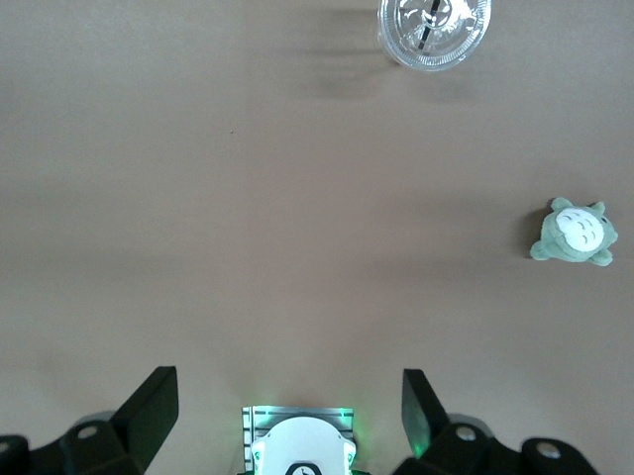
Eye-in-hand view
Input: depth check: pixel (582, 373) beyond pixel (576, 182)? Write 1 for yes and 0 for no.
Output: 1
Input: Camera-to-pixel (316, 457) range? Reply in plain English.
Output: The camera is 0.604 m from pixel (316, 457).
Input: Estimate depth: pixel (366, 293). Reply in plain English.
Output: 0.597 m from the camera.
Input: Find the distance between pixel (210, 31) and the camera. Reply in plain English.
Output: Roughly 0.465 m.
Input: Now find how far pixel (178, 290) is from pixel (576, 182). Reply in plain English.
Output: They're about 0.604 m apart.
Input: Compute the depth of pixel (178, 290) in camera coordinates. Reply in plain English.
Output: Maybe 0.590 m.
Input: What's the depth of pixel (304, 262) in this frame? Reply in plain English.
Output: Depth: 0.576 m.
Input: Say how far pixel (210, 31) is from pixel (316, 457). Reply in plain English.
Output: Around 0.631 m.
